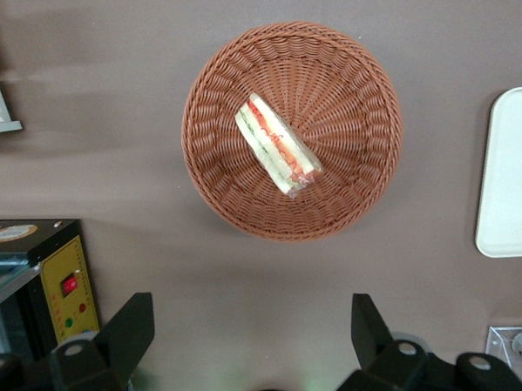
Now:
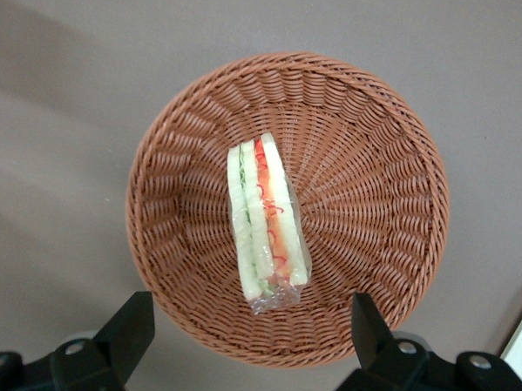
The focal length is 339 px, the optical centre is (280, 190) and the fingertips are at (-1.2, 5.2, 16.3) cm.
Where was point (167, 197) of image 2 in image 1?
[213, 165]
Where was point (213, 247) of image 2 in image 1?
[257, 182]
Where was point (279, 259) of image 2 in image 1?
[292, 163]
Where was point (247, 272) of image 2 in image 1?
[277, 179]
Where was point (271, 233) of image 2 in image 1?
[281, 152]
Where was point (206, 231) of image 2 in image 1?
[247, 175]
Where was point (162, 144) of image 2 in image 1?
[194, 134]
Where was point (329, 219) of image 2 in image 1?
[320, 127]
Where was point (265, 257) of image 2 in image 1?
[283, 165]
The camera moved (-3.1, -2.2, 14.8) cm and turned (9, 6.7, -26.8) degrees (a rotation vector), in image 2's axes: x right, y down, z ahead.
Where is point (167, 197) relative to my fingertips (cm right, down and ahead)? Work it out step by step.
In image 1: (213, 165)
Lens distortion: small
With the camera's turn undone = (213, 165) rotated by (-9, -6.7, 26.8) degrees = (179, 179)
Parallax in y = 179 - 197 = -18 px
Pixels from centre = 179 - 190 = -11 px
Depth = (focal length * move down - pixels from centre * move ahead) / parallax = (339 * (-2.2) - (-11) * 14.8) / (-18) = (-745.8 - (-162.8)) / (-18) = -583 / (-18) = 32.4 cm
Right of the camera = (x - centre x) * depth / focal length = (167 - 280) * 32.4 / 339 = -10.8 cm
Down from the camera = (y - centre y) * depth / focal length = (197 - 190) * 32.4 / 339 = 0.7 cm
From the fingertips = (right, down, depth) - fingertips = (-10.8, 0.7, 32.4) - (-1.2, 5.2, 16.3) = (-9.6, -4.5, 16.1) cm
Between the fingers? no
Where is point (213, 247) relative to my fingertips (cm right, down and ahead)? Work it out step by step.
In image 1: (257, 182)
Lens distortion: small
With the camera's turn undone = (257, 182) rotated by (-9, -6.7, 26.8) degrees = (212, 215)
Parallax in y = 215 - 247 = -32 px
Pixels from centre = 215 - 190 = 25 px
Depth = (focal length * move down - pixels from centre * move ahead) / parallax = (339 * (-2.2) - 25 * 14.8) / (-32) = (-745.8 - 370) / (-32) = -1115.8 / (-32) = 34.9 cm
Right of the camera = (x - centre x) * depth / focal length = (213 - 280) * 34.9 / 339 = -6.9 cm
Down from the camera = (y - centre y) * depth / focal length = (247 - 190) * 34.9 / 339 = 5.9 cm
From the fingertips = (right, down, depth) - fingertips = (-6.9, 5.9, 34.9) - (-1.2, 5.2, 16.3) = (-5.7, 0.7, 18.6) cm
Between the fingers? no
